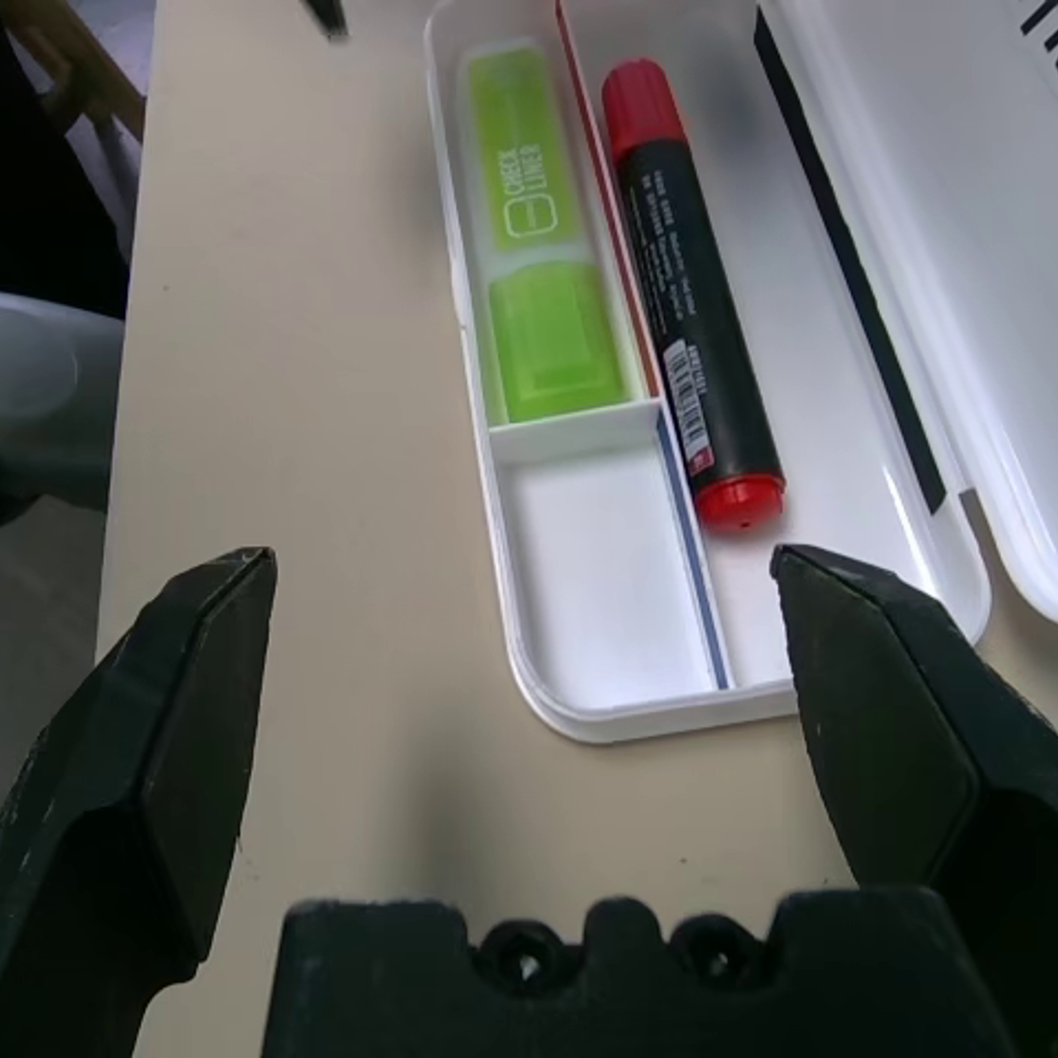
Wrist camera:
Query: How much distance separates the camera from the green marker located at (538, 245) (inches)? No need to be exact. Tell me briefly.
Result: I'd estimate 8 inches.
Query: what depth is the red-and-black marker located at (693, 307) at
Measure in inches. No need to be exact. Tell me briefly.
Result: It's roughly 7 inches from the lens.
